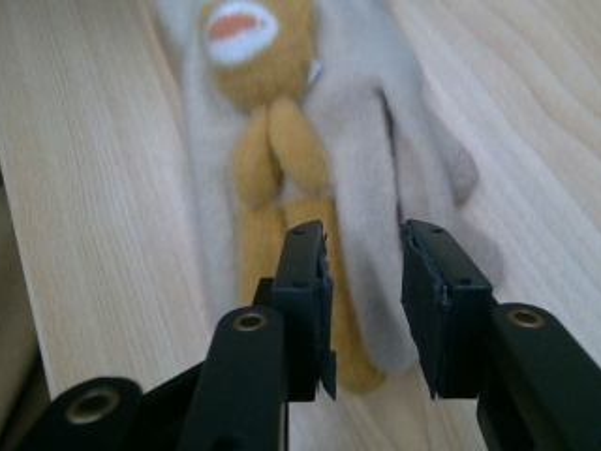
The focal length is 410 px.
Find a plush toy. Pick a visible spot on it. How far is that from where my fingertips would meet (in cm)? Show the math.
Where the fingertips would meet: pixel (362, 249), depth ≈ 11.2 cm
Plush toy: pixel (320, 143), depth ≈ 15.5 cm
Forward = object depth - fingertip depth = 15.5 - 11.2 = 4.3 cm
Right of the fingertips ≈ -1.2 cm
Down from the fingertips ≈ -3.7 cm
Total distance = √(forward² + right² + down²) = √(4.3² + (-1.2)² + (-3.7)²) = 5.8 cm
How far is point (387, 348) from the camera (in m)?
0.129
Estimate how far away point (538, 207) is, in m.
0.158
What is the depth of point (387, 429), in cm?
14.0
